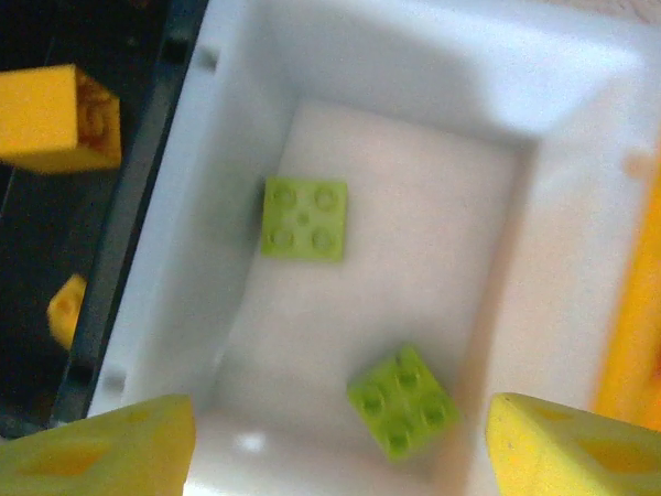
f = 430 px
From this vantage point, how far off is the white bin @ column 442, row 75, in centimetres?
13.8 cm

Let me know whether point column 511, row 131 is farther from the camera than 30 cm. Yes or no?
no

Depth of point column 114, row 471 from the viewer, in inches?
2.4 in

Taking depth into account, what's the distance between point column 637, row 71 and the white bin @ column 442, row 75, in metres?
0.053 m

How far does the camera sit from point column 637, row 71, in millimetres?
106 mm

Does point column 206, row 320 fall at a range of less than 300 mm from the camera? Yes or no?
yes

